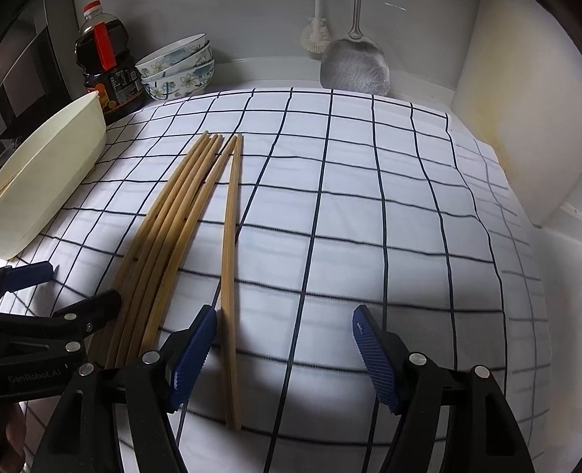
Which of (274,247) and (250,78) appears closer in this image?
(274,247)

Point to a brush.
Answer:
(316, 36)

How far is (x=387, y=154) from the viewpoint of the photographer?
0.663ft

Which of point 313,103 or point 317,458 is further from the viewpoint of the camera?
point 313,103

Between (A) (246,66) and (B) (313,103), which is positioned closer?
(B) (313,103)

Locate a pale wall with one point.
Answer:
(517,105)

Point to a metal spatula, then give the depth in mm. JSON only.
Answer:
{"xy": [355, 70], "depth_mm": 241}

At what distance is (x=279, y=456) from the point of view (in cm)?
7.5

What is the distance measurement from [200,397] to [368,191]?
17.1 centimetres

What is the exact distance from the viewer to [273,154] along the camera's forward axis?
0.200m

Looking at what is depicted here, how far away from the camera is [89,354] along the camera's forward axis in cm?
9.6

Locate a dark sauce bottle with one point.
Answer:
(104, 66)

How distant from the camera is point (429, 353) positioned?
103 millimetres

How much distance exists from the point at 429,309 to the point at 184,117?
30.9 centimetres

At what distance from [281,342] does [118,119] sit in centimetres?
43.3

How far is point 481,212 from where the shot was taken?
0.530 feet

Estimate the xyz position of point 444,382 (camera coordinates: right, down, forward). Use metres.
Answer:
(0.054, 0.049, 0.059)

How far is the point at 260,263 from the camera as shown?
13.8cm

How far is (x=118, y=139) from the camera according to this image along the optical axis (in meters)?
0.248

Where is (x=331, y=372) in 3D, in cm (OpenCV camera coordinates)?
(2.0, 6.6, 10.2)

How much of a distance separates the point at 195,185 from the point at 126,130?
207mm

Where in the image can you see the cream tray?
(41,184)
